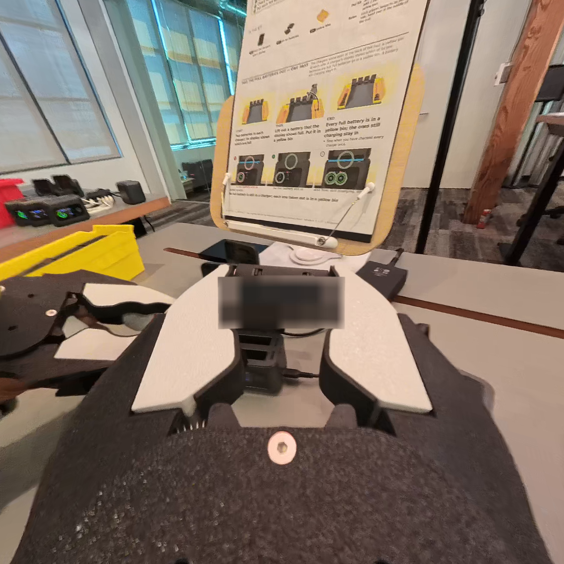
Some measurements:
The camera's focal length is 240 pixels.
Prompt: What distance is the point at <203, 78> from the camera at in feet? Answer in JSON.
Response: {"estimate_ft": 14.9}

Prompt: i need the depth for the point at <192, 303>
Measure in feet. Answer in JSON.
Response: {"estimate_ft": 0.3}

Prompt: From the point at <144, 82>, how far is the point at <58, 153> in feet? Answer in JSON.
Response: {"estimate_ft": 5.1}

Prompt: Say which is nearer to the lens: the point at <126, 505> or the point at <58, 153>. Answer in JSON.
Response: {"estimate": "point at <126, 505>"}

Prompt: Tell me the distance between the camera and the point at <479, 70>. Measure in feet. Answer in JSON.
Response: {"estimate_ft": 8.5}

